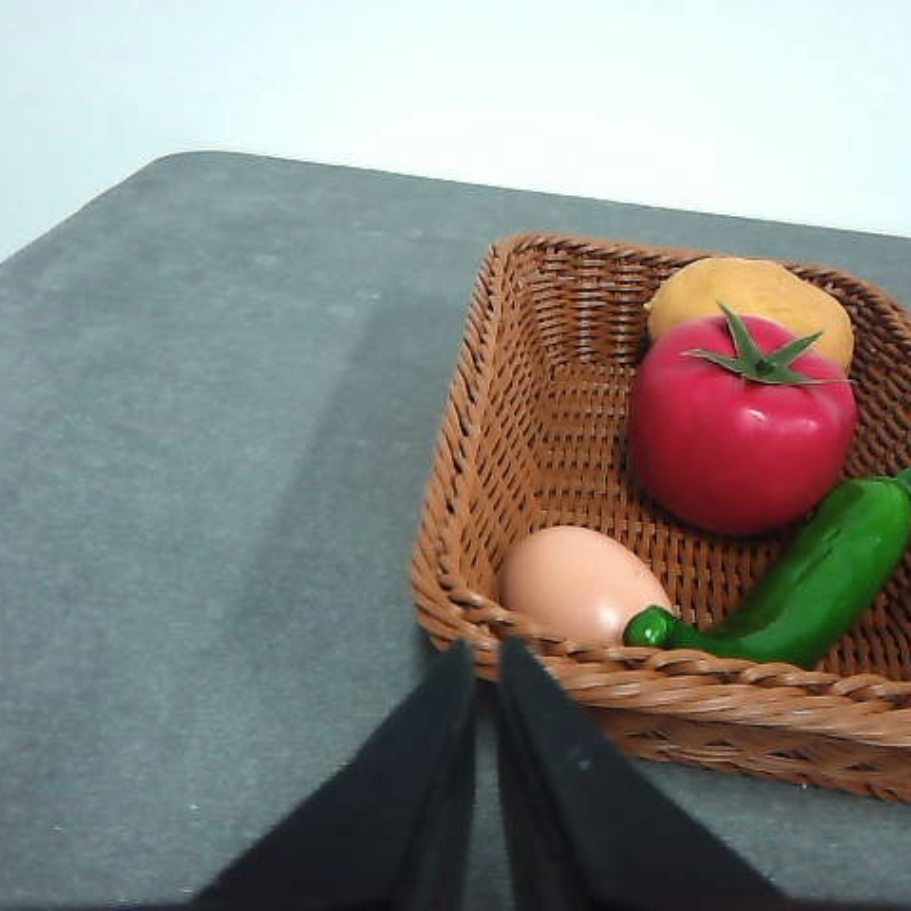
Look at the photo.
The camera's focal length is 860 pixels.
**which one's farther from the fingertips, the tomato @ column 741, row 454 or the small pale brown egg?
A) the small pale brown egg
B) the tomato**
B

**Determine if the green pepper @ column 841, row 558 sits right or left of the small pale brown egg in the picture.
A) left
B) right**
B

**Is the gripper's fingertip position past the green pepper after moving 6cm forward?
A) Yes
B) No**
B

